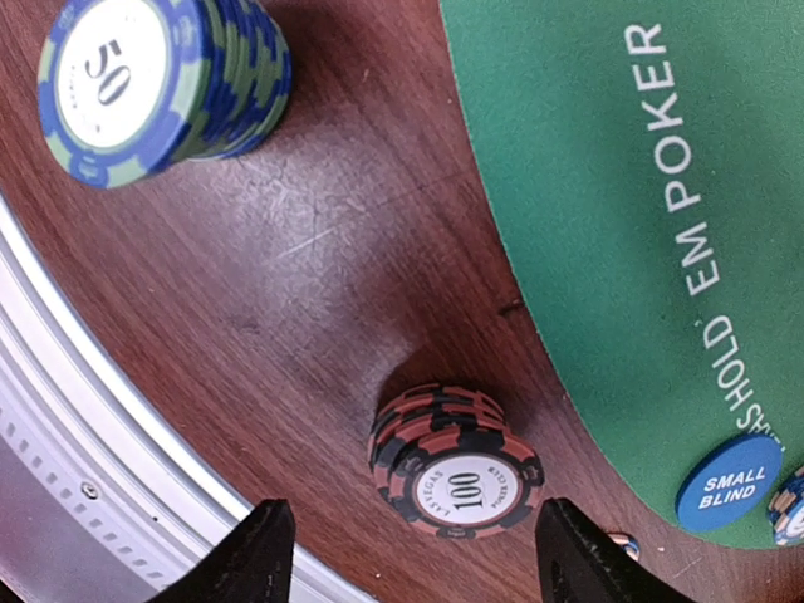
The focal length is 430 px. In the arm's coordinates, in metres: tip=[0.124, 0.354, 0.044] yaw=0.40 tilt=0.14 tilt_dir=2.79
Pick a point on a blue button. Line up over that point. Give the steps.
Blue button: at (733, 480)
Spot straight below the gripper: (417, 508)
Gap right in the image ≈ 0.115 m
Gap up in the image ≈ -0.021 m (as if seen from straight overhead; perspective puts the point's pixel above the landing spot)
Image right, in the arm's axes = (cos(yaw), sin(yaw)) = (cos(0.40), sin(0.40)) = (0.921, 0.389)
Image up, in the arm's axes = (-sin(yaw), cos(yaw)) = (-0.389, 0.921)
Move = gap right · image right + gap up · image up = 0.115 · (0.921, 0.389) + (-0.021) · (-0.389, 0.921) = (0.114, 0.025) m
Goal = tip + move = (0.124, 0.354) + (0.114, 0.025) = (0.238, 0.379) m
Length of the move = √(0.114² + 0.025²) = 0.117 m
Already lined up (within 0.02 m)? 0.117 ≥ 0.02, so no
